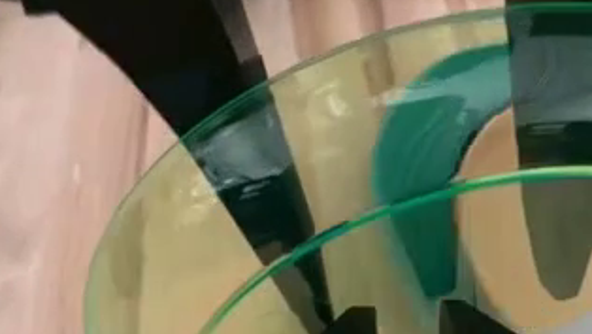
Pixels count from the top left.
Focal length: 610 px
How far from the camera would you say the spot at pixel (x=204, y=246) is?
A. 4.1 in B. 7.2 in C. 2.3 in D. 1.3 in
A
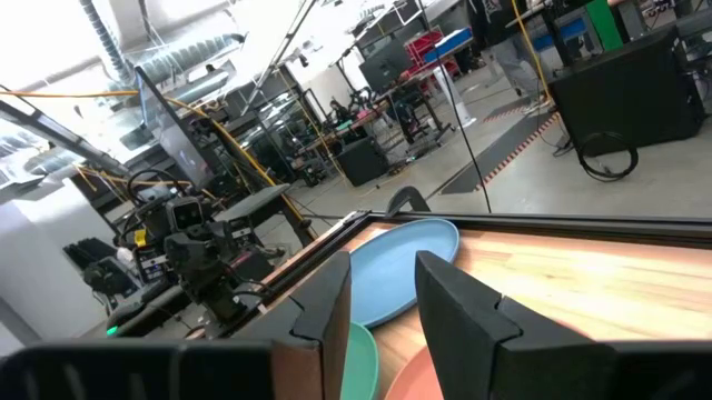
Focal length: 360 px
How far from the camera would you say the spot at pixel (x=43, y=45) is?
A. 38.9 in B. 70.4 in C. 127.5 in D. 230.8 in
C
